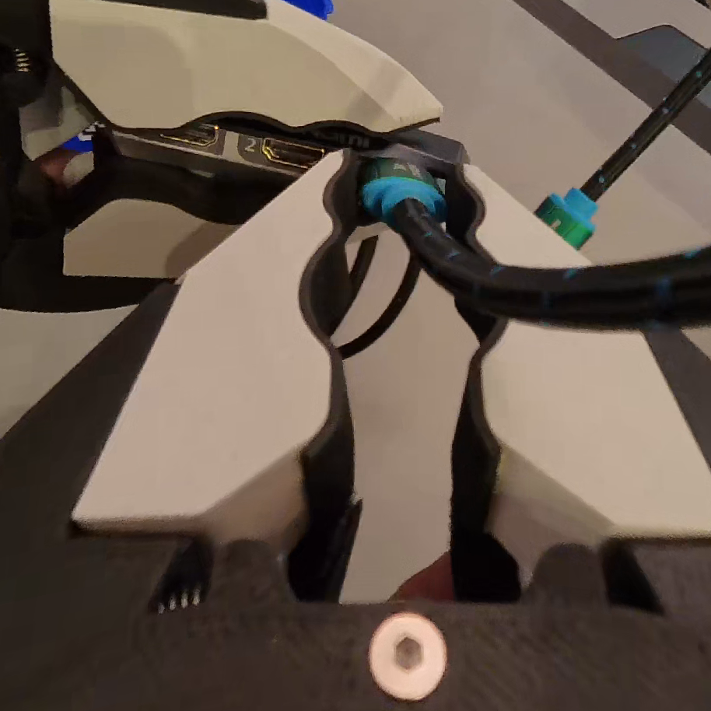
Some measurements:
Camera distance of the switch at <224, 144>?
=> 0.150 metres
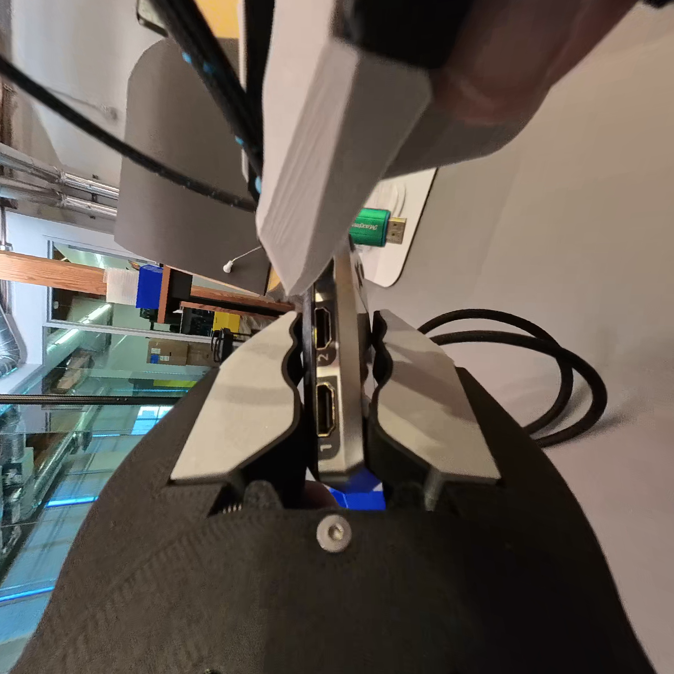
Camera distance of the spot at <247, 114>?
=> 0.062 metres
